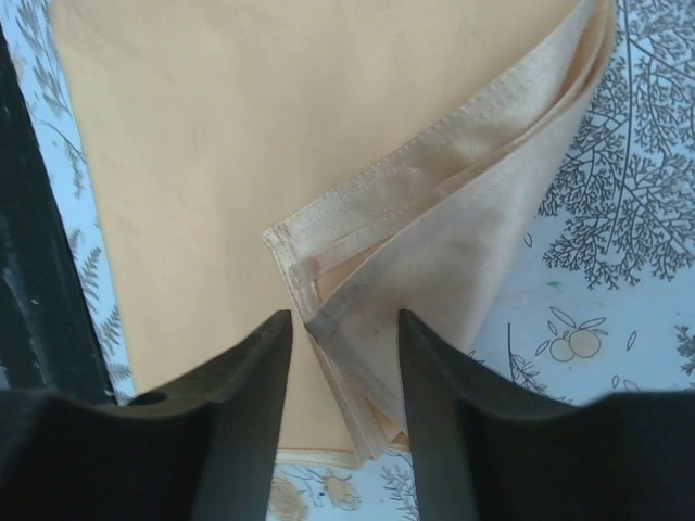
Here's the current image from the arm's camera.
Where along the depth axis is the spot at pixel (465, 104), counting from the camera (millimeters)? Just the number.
129

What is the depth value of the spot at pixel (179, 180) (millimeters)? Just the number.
212

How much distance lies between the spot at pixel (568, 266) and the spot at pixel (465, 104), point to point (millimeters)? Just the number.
65

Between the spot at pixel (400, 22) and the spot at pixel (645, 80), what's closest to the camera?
spot at pixel (645, 80)

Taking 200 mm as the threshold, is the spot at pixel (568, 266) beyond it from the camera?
no

